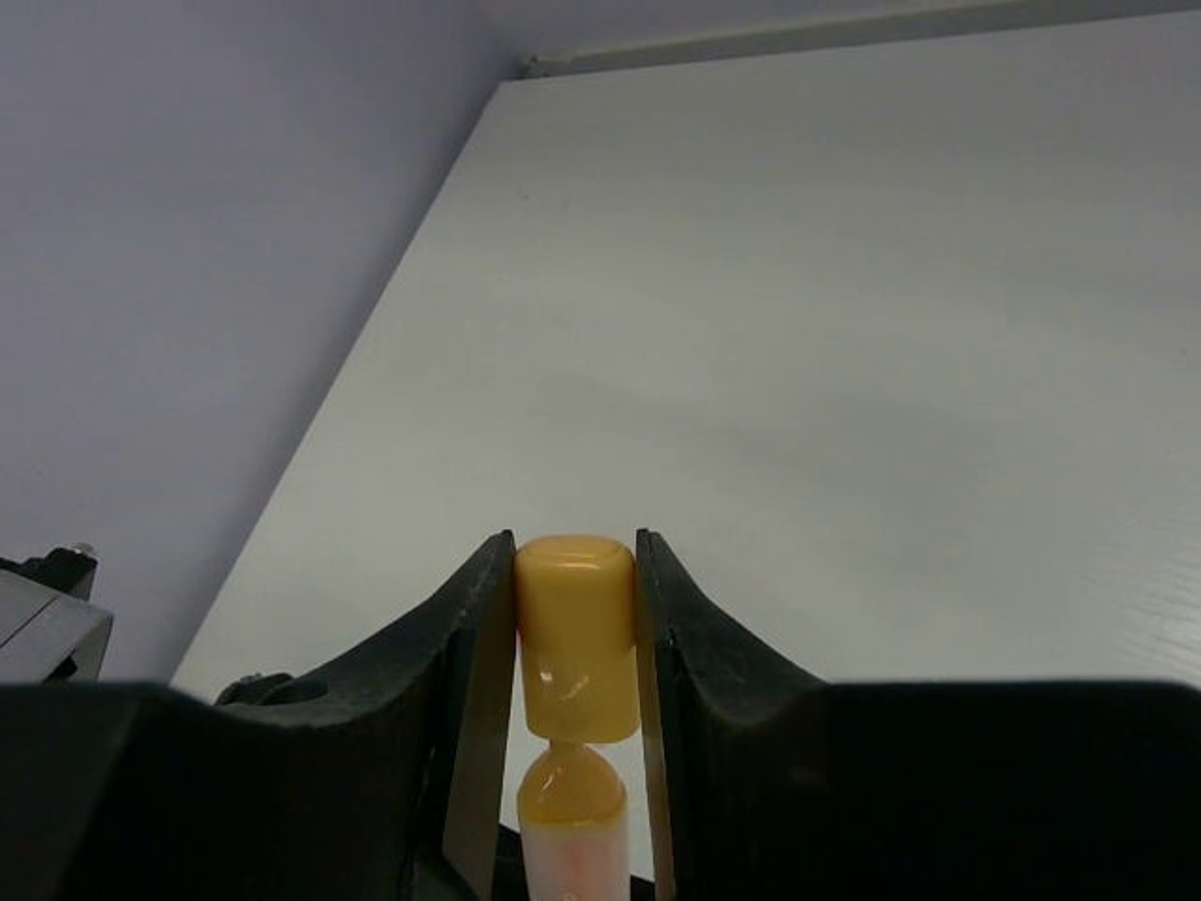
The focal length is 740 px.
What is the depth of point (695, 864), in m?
0.066
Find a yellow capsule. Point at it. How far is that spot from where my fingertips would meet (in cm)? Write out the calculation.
Where the fingertips would meet: pixel (578, 552), depth ~ 14.9 cm
Yellow capsule: pixel (573, 577), depth ~ 13.9 cm
Ahead = object depth - fingertip depth = 13.9 - 14.9 = -1.0 cm
Right of the fingertips ~ -0.1 cm
Down from the fingertips ~ 0.3 cm
Distance = sqrt(ahead**2 + right**2 + down**2) = sqrt((-1.0)**2 + (-0.1)**2 + 0.3**2) = 1.0 cm
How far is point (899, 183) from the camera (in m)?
0.430
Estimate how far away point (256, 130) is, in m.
0.598
